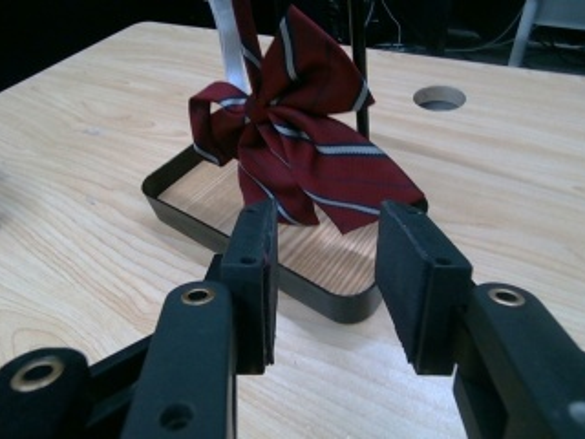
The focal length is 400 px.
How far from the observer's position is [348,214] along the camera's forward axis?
238 mm

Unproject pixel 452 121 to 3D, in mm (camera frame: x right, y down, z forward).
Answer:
(145, -89, 358)

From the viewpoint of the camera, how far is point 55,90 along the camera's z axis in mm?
530

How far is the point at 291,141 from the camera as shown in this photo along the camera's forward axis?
0.731 feet

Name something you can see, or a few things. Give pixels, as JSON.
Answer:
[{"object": "red bow tie", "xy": [302, 136]}]

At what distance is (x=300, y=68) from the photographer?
0.603 ft

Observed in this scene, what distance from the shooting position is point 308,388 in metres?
0.210

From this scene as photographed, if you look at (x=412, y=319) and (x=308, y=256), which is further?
(x=308, y=256)

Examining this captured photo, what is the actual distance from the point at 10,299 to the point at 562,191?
1.321ft

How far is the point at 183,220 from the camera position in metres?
0.282

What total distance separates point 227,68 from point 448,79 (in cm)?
27.1

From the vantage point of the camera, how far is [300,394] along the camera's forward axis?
208 mm

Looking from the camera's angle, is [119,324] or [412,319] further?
[119,324]

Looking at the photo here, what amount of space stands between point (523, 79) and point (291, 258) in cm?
31.4

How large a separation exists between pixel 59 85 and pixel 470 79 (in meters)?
0.521

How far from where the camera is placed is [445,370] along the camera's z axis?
0.080 m

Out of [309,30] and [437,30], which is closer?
[309,30]

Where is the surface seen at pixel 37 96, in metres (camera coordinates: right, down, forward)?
(-0.338, -0.164, 0.525)
